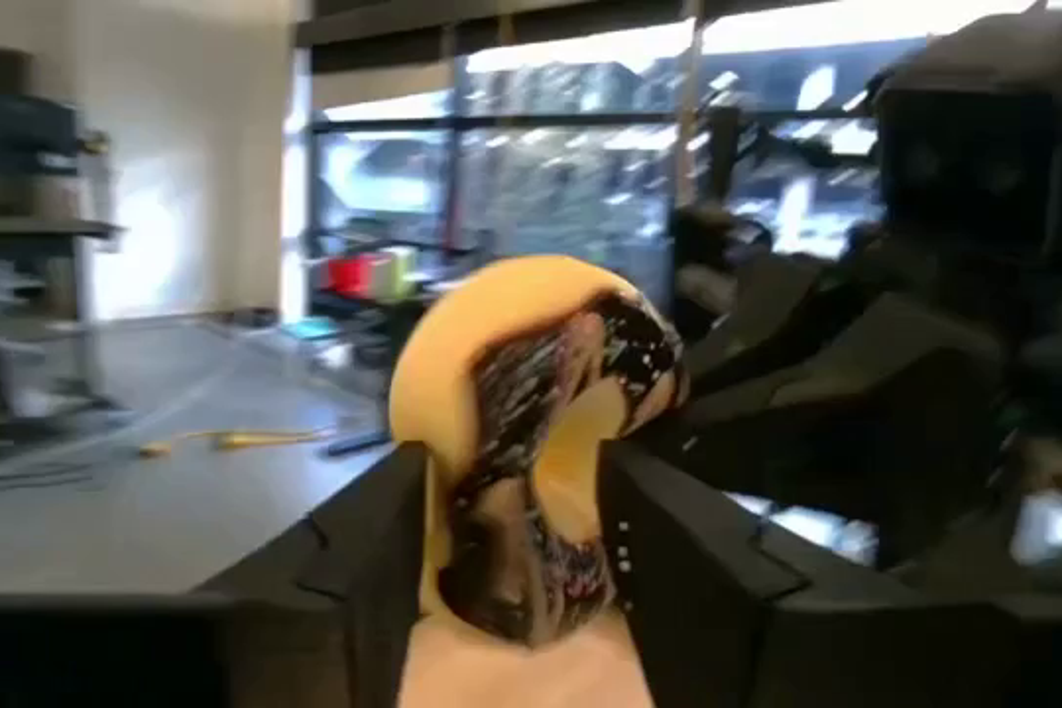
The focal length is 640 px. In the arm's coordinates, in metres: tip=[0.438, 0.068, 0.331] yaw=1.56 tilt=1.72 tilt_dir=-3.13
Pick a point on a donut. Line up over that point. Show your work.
Donut: pixel (533, 435)
Going straight down, the gripper lands at: (518, 470)
Gap right in the picture ≈ 0.002 m
Gap up in the picture ≈ 0.005 m
Picture right, in the arm's axes = (cos(yaw), sin(yaw)) = (cos(1.56), sin(1.56)) = (0.011, 1.000)
Picture up, in the arm's axes = (-sin(yaw), cos(yaw)) = (-1.000, 0.011)
Move = gap right × picture right + gap up × picture up = 0.002 × (0.011, 1.000) + 0.005 × (-1.000, 0.011) = (-0.005, 0.002) m
New position = tip + move = (0.438, 0.068) + (-0.005, 0.002) = (0.433, 0.070) m
Length of the move = √((-0.005)² + 0.002²) = 0.005 m
Lined up to begin with (within 0.02 m)? 0.005 < 0.02, so yes
